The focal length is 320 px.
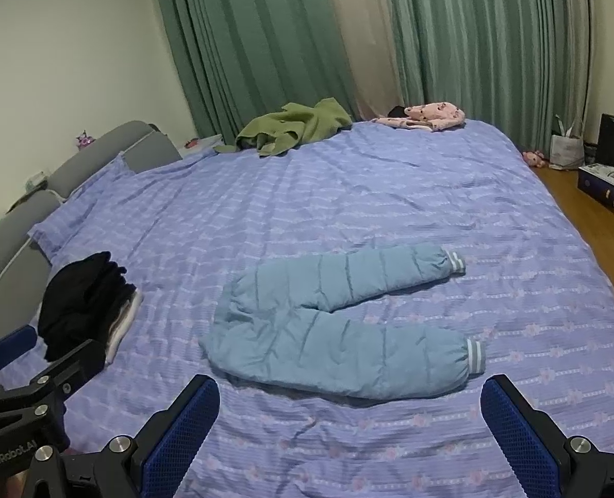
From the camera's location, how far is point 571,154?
1716mm

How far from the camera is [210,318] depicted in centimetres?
68.3

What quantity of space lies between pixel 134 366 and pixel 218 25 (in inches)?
95.30

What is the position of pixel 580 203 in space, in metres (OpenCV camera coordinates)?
(1.718, -0.355, 1.466)

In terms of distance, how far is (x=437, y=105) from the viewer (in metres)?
1.36

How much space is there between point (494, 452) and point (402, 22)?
2351mm

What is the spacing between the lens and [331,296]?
61.4 centimetres

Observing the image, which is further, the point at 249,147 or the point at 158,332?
the point at 249,147

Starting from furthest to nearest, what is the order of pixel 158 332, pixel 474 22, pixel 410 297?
pixel 474 22, pixel 158 332, pixel 410 297

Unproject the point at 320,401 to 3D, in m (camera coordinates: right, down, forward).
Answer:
(0.017, 0.241, 0.465)

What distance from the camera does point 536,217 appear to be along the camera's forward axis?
27.43 inches

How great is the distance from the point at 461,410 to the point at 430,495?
0.14m

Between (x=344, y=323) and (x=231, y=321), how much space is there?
0.24 metres

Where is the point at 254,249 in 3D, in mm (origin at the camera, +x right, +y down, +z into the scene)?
(-137, -1, 835)

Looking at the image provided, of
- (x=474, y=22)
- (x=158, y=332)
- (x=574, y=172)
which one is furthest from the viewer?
(x=574, y=172)

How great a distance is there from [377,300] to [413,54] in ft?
6.59

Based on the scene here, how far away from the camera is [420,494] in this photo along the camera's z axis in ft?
1.05

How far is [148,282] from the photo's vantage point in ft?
2.87

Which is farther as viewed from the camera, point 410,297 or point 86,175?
point 86,175

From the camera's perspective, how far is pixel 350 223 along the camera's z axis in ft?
2.69

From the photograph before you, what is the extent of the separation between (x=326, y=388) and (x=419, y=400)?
0.15 metres

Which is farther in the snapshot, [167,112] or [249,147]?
[167,112]

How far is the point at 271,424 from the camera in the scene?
45.8 cm
